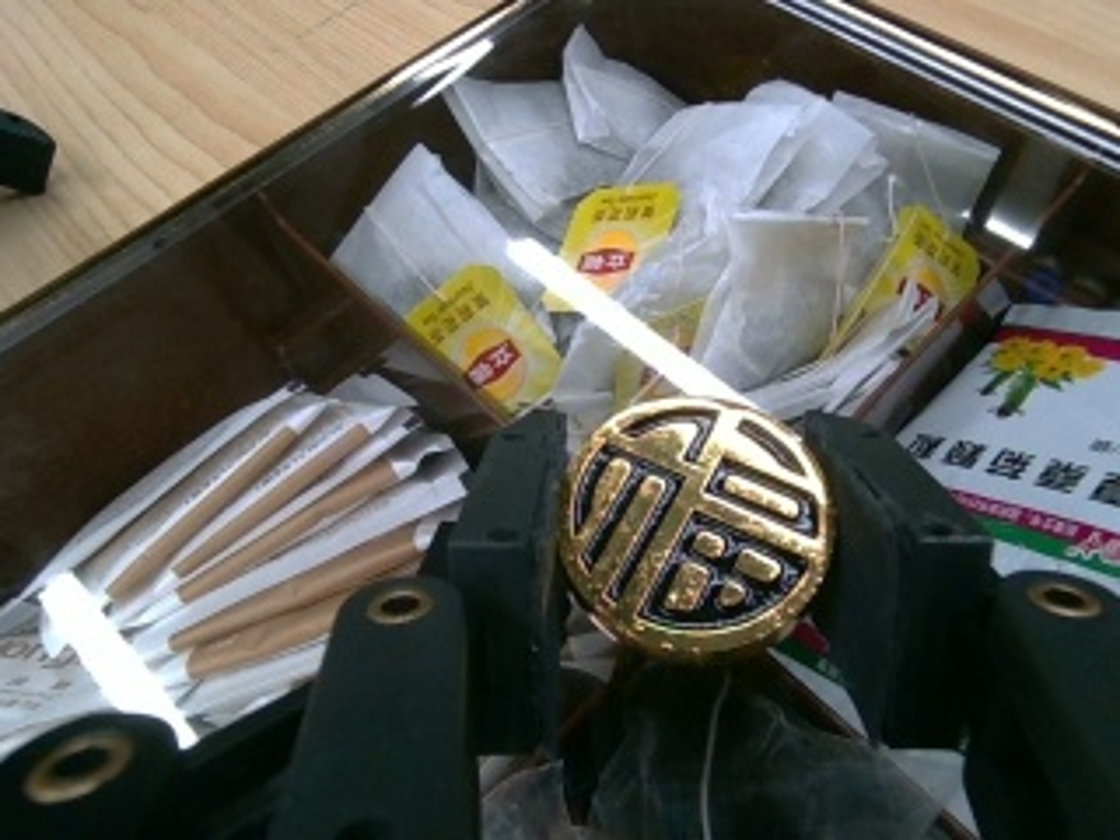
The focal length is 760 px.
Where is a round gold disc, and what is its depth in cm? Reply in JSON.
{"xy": [694, 530], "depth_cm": 8.5}
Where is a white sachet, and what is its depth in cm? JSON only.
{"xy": [512, 117], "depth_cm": 17.9}
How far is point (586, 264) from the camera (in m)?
0.163
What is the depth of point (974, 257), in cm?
17.9
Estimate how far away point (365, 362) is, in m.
0.187
